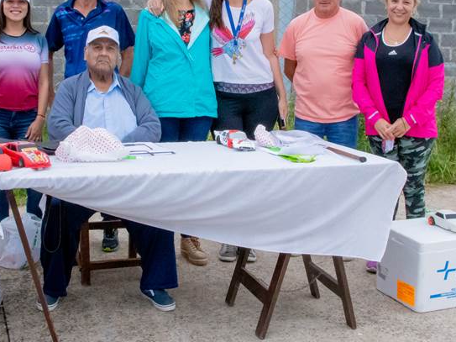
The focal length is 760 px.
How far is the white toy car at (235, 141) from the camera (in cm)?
416.4
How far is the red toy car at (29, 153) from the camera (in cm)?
338.7
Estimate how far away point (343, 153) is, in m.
3.97
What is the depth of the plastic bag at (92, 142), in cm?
364.8
